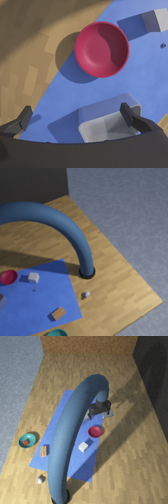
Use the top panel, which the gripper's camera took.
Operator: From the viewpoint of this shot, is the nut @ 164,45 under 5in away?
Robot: No
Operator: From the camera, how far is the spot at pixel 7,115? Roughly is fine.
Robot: ~8in
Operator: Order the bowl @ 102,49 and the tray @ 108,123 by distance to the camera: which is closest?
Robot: The bowl
